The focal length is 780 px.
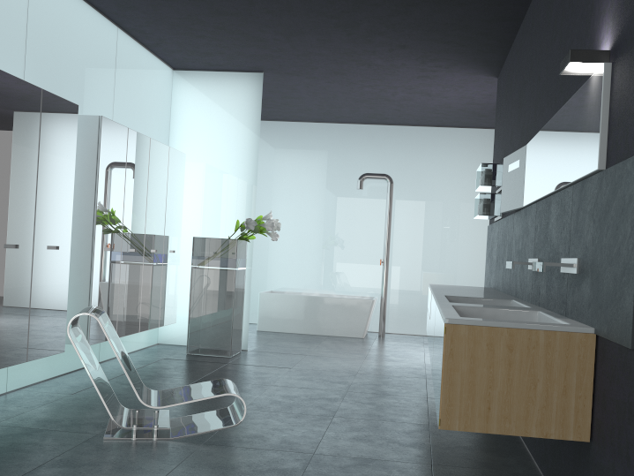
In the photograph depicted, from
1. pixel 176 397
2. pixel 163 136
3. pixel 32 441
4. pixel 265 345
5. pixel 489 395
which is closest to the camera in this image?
pixel 489 395

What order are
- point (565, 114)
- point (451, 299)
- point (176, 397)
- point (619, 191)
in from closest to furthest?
point (619, 191) → point (565, 114) → point (176, 397) → point (451, 299)

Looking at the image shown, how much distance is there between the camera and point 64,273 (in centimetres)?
692

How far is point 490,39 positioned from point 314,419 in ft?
15.1

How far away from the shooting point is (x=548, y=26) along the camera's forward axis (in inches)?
238

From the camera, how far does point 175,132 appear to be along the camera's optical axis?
10786 millimetres

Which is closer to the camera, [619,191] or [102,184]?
[619,191]

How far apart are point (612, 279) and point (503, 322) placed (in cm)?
58

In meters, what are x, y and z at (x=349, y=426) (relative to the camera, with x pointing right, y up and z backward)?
(0.26, -1.51, -6.23)

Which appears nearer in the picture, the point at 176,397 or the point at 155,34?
the point at 176,397

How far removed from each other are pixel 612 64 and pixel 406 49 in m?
5.43

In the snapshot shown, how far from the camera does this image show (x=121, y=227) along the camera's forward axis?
817 centimetres

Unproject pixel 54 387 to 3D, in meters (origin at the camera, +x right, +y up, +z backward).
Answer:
(-2.43, -1.38, -7.19)

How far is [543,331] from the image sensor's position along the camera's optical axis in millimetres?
3837

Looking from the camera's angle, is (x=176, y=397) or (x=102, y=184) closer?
(x=176, y=397)

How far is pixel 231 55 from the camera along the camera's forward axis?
9.85 metres

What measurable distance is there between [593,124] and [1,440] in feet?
13.8

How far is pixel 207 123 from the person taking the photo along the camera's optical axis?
1073 centimetres

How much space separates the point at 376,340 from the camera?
42.2 ft

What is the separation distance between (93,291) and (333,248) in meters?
7.21

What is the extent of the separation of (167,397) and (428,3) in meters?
4.36

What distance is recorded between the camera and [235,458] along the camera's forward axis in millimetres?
5088

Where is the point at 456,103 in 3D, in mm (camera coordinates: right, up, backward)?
(2139, 2055, -12046)
